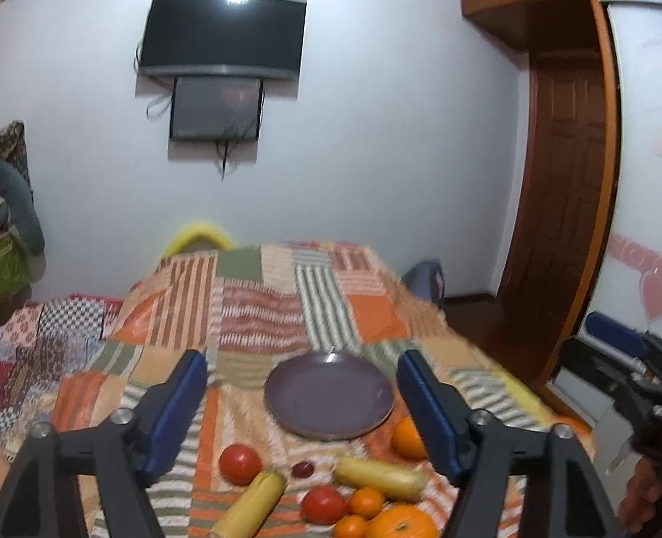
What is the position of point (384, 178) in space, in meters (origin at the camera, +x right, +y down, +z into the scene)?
(0.296, -0.493, 1.632)

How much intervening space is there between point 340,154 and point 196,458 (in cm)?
145.9

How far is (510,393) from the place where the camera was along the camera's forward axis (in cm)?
48.0

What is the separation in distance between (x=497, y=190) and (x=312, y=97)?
1.484 metres

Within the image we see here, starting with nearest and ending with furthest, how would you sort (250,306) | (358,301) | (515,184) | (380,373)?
(380,373), (250,306), (358,301), (515,184)

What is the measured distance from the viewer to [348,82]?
136.8 cm

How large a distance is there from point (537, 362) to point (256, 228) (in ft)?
6.086

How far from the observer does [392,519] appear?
199mm

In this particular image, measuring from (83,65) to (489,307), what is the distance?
3012 mm

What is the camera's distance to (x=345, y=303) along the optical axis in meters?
0.713

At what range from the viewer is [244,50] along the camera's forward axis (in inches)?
42.53

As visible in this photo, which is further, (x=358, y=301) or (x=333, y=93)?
(x=333, y=93)

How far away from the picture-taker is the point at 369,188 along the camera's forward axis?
1.622m

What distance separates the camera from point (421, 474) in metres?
0.270

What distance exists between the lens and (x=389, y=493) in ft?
0.863

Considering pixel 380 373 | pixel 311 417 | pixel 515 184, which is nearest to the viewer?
pixel 311 417

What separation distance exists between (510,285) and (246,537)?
7.973ft

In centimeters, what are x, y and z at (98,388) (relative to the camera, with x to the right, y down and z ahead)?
(-31.5, 16.5, 31.5)

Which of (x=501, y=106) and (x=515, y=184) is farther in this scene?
(x=515, y=184)

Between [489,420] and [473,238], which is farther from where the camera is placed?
[473,238]

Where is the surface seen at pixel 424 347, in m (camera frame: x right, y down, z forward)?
(0.190, 0.155, 0.592)

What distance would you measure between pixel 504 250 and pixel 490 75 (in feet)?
4.319

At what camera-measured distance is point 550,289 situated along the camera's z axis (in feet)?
5.801
